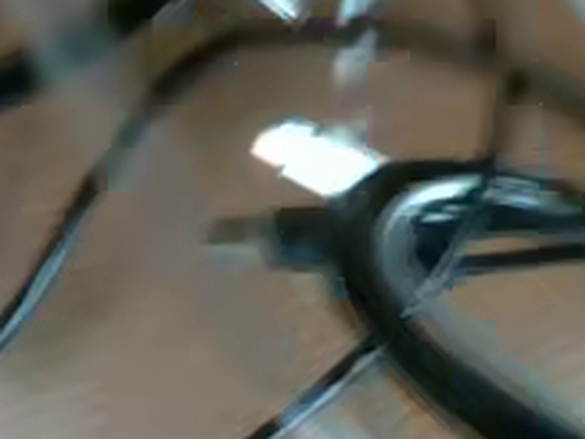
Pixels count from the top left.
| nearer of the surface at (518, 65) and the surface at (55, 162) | the surface at (55, 162) |
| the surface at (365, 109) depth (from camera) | 268 millimeters |
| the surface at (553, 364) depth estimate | 320 millimeters |
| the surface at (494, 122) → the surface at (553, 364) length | 96 millimeters |
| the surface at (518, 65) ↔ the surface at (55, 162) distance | 161 millimeters |
